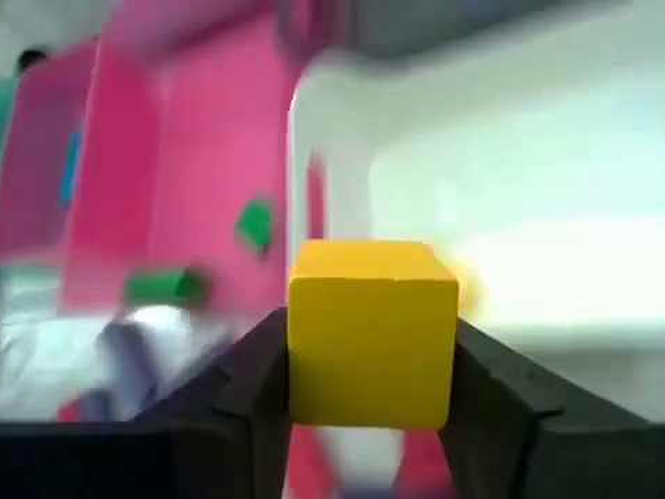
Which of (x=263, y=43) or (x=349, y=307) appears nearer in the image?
(x=349, y=307)

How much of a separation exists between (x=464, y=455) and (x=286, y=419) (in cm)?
3.3

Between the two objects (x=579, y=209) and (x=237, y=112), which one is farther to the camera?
(x=237, y=112)

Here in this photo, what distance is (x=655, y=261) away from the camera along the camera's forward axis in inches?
8.11

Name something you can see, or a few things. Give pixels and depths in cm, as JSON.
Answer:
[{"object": "small yellow block", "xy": [371, 330], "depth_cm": 8.0}]

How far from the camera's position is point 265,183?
1.087 feet

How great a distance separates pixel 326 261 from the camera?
9.3 cm

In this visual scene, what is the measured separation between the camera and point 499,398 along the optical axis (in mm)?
70

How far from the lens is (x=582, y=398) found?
2.55 inches

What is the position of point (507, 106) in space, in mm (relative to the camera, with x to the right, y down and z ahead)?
(97, -79, 251)

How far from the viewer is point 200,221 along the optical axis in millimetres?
356

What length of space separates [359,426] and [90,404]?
350 millimetres

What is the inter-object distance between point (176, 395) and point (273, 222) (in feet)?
0.73

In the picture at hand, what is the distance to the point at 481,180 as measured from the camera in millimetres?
253

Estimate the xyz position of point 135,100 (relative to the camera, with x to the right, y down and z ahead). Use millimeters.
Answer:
(-170, -128, 383)

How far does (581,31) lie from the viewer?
0.659 feet

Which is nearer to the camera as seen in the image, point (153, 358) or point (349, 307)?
point (349, 307)
